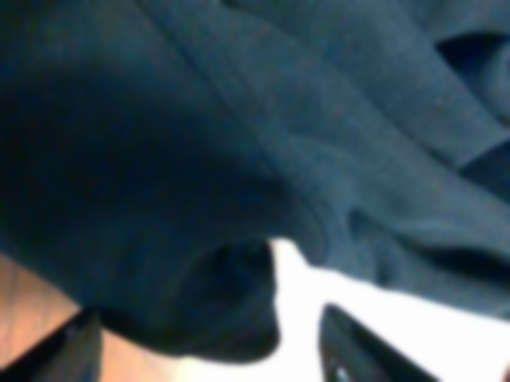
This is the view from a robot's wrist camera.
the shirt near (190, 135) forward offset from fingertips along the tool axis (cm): 1.9
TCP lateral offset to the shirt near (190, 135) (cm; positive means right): -0.4
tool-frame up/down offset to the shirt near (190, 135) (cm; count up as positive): 4.8
